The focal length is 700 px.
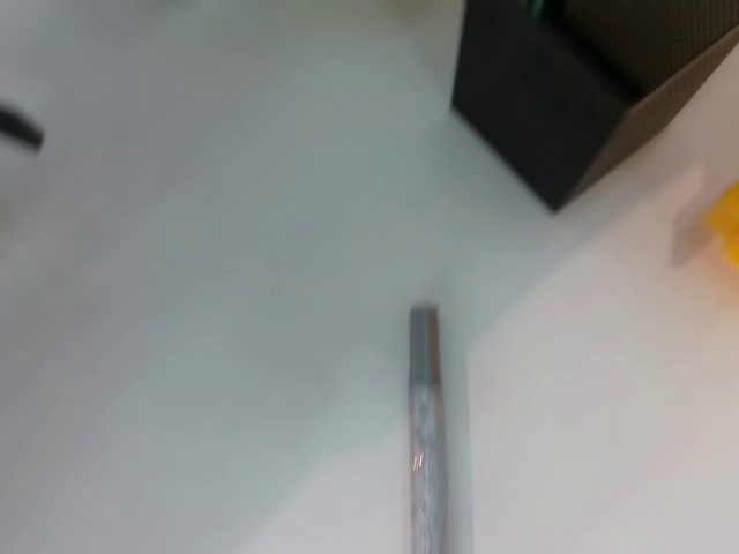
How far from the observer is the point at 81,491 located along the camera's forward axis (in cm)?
29.0

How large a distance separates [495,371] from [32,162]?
231mm

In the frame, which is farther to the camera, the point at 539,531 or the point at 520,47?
the point at 539,531

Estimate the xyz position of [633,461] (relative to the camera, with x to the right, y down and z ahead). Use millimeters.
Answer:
(105, 75, 288)

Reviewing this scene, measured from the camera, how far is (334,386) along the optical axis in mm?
298

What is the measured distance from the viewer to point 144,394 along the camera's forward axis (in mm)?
299

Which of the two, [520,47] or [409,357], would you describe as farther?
[409,357]

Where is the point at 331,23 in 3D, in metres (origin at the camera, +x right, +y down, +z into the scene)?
(-0.022, -0.123, 0.340)

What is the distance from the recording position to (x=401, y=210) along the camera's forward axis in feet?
1.035

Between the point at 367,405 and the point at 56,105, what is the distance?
0.204m

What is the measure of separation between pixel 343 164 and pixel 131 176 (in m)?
0.098

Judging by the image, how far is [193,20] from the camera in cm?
34.3

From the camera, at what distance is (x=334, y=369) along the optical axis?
0.982 ft

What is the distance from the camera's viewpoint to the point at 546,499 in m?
0.286

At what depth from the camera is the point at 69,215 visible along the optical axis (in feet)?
1.048

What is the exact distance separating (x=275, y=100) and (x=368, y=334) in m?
0.120

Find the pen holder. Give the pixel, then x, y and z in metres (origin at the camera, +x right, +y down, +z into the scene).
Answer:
[579, 94], at (0.064, -0.059, 0.223)

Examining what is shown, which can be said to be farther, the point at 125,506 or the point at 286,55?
the point at 286,55
